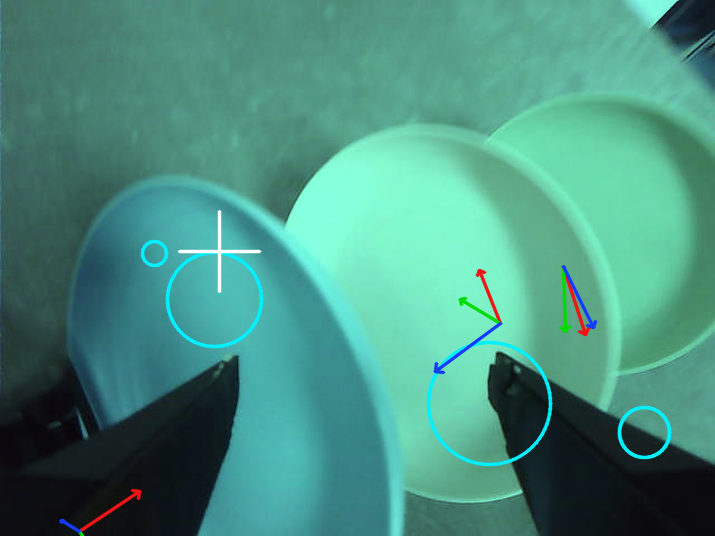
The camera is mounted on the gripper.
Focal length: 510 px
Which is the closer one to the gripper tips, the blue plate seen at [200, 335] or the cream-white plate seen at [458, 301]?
The blue plate.
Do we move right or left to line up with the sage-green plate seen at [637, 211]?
Right.
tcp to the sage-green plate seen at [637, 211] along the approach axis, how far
238 mm.
